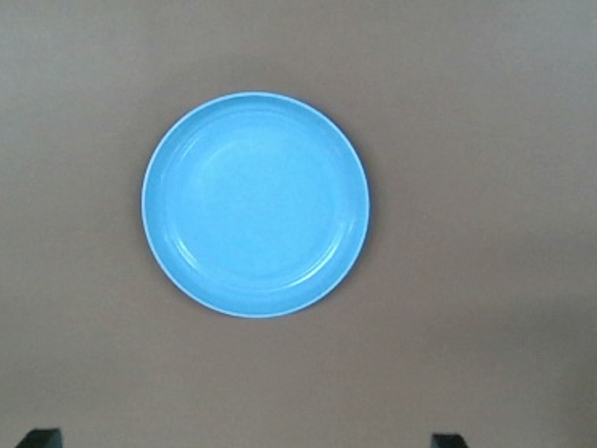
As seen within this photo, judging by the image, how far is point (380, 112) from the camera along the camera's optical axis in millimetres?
556

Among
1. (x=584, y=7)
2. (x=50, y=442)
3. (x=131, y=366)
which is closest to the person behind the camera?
(x=50, y=442)

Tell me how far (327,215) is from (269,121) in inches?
3.87

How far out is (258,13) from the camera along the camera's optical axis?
1.782 ft

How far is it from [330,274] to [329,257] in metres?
0.016

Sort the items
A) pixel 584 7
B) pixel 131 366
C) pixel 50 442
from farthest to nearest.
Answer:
pixel 131 366
pixel 584 7
pixel 50 442

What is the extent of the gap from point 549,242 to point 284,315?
0.831 feet

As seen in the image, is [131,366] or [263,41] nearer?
[263,41]

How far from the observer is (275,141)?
555mm

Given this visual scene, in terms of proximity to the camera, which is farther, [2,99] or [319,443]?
[319,443]

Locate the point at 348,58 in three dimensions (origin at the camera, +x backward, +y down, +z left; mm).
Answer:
(-549, -145, -44)

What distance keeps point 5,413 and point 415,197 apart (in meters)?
0.449

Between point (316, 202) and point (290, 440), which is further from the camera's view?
point (290, 440)

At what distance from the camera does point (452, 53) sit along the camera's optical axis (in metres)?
0.547

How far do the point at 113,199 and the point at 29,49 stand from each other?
15.1 centimetres

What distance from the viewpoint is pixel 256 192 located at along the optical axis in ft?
1.846

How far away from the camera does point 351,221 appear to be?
56.0cm

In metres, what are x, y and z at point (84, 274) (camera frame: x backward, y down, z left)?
(-0.583, 0.048, 0.201)

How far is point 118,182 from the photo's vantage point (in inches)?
22.40

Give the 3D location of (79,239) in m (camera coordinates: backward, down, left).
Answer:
(-0.578, 0.014, 0.204)

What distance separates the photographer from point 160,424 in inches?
23.89

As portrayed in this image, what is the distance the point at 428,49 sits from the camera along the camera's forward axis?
54.7 centimetres

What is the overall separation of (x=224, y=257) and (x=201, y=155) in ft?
0.309
